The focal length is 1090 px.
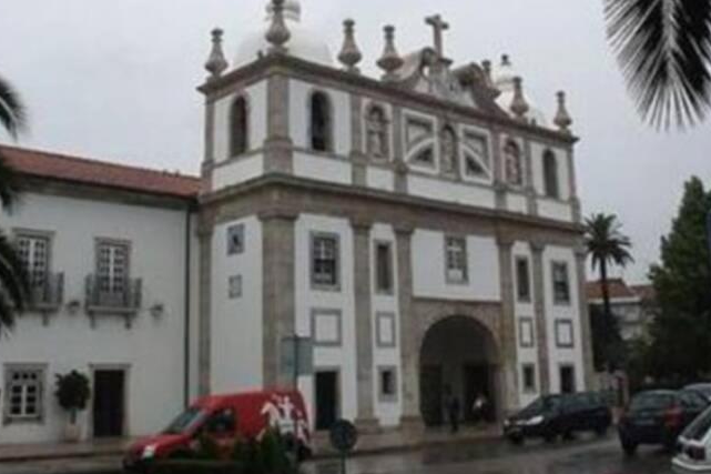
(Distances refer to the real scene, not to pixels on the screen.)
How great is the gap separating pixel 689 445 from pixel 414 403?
2424 cm

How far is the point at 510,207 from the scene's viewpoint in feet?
150

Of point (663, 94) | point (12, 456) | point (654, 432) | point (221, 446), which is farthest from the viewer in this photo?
point (12, 456)

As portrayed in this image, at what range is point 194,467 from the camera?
64.7ft

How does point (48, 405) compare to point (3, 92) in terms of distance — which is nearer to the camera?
point (3, 92)

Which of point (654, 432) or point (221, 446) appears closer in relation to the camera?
point (221, 446)

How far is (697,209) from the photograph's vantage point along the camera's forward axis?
52.3 metres

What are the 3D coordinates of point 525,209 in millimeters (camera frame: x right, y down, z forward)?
(7314, -1192, 46514)

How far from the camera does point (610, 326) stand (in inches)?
2779

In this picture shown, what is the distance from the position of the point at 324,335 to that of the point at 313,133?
736cm

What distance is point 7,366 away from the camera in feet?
113

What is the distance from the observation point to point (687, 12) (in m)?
6.01

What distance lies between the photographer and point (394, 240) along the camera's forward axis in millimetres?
40848

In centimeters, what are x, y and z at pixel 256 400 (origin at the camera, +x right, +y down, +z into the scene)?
(-247, 409, 2764)

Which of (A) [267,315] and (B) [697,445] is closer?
(B) [697,445]

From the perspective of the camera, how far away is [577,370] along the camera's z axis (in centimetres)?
4684

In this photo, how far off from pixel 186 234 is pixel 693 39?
35.2 metres

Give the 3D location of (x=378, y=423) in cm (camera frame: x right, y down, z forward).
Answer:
(83, 652, 3830)

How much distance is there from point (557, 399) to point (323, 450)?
8124 millimetres

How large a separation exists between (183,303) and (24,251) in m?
6.33

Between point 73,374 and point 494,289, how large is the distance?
681 inches

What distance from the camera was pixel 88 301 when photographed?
3666 centimetres

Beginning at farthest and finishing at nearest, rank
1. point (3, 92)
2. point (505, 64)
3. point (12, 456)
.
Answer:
1. point (505, 64)
2. point (12, 456)
3. point (3, 92)
